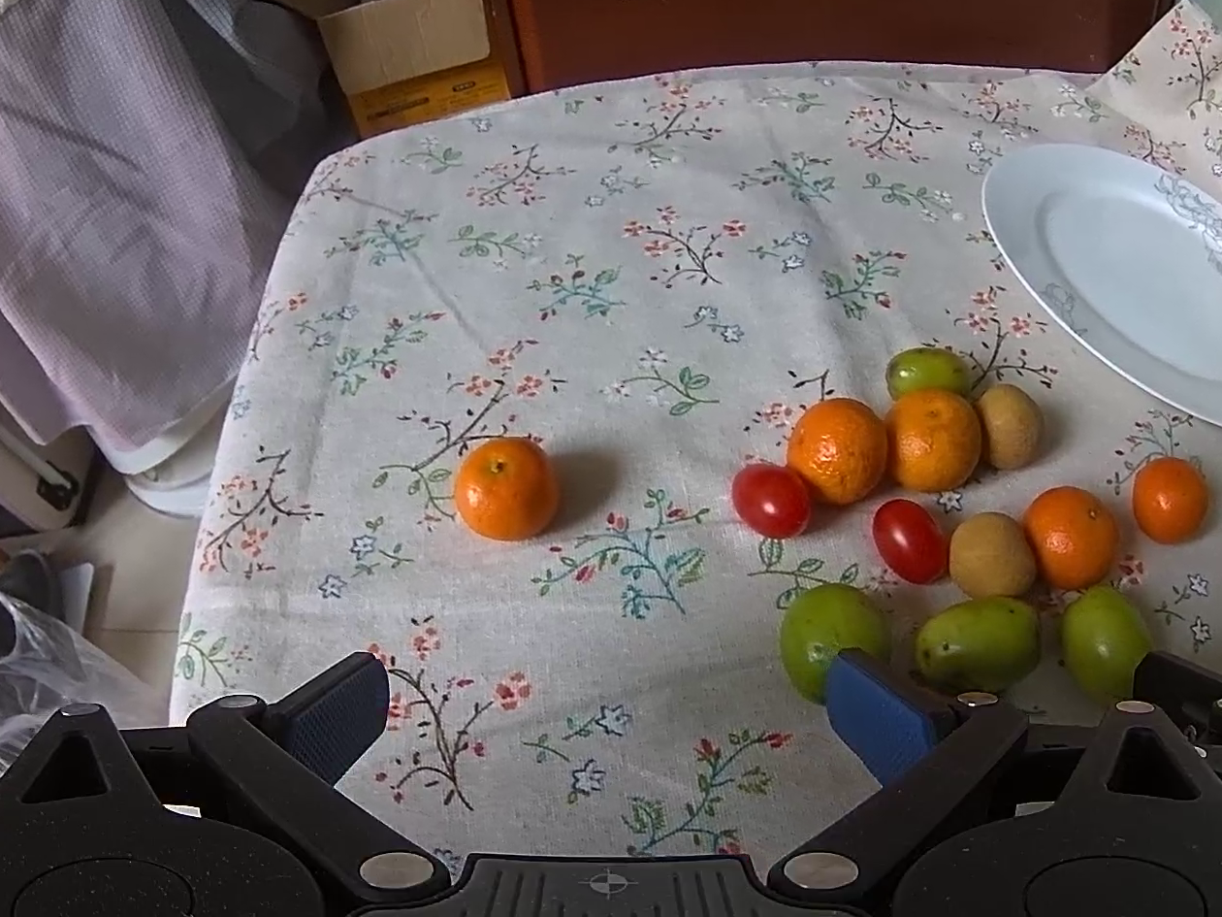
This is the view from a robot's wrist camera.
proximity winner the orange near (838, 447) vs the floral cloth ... the orange
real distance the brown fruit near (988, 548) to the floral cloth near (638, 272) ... 0.18 m
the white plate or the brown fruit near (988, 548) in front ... the brown fruit
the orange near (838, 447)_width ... 0.03 m
